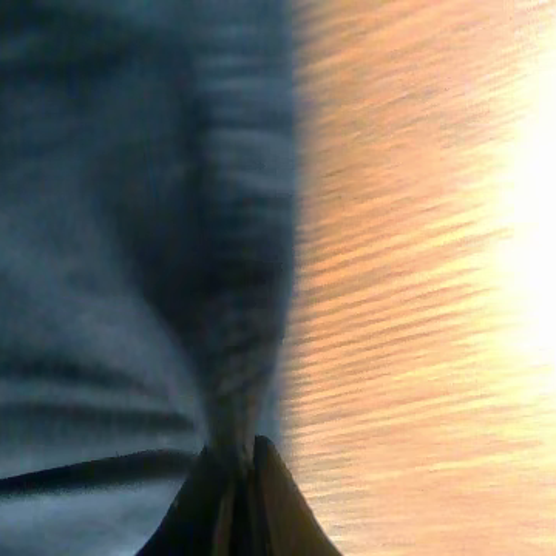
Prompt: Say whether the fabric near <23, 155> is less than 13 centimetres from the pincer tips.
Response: yes

